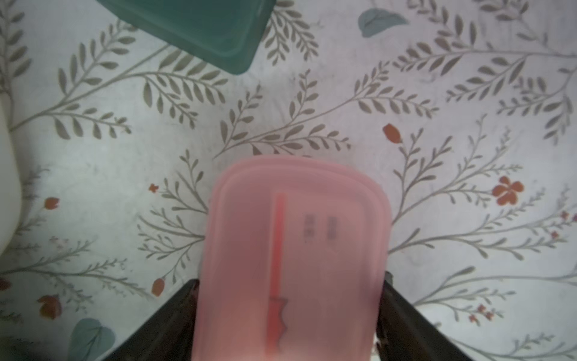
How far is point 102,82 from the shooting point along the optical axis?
0.093 m

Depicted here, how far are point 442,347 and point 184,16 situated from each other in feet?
0.435

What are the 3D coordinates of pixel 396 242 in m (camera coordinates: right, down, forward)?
(0.055, 0.031, 0.100)

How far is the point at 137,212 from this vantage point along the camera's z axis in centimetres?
9.6

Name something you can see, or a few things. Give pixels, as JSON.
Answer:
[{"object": "pink pencil case", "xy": [293, 250]}]

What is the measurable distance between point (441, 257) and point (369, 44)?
0.338 ft

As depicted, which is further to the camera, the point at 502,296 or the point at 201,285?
the point at 502,296

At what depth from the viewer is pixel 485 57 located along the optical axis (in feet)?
0.313

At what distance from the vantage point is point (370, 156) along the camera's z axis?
97 millimetres

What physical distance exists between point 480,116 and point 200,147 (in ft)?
0.442

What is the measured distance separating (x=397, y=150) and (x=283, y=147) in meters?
0.055

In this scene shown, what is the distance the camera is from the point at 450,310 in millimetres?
102

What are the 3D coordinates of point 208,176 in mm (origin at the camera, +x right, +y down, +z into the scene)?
(-37, 0, 96)

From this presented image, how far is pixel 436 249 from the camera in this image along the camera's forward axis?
100 mm

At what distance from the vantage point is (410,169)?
98 millimetres

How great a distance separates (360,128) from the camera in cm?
9.6
